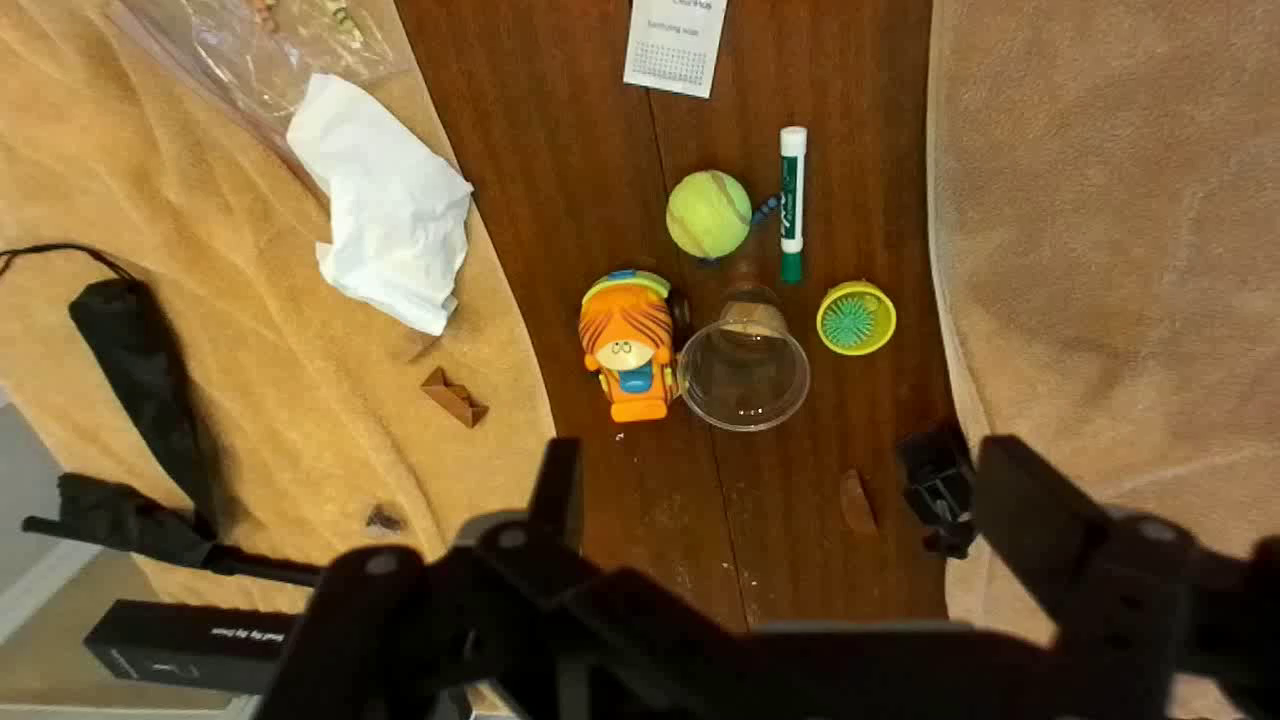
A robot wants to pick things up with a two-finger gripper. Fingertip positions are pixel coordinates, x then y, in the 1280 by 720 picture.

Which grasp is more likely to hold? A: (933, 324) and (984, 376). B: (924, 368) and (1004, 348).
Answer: B

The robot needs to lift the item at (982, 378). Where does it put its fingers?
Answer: [[925, 347], [992, 332]]

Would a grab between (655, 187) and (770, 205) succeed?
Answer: Yes

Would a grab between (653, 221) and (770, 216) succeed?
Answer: Yes

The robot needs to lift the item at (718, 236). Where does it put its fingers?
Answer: [[657, 193], [763, 224]]

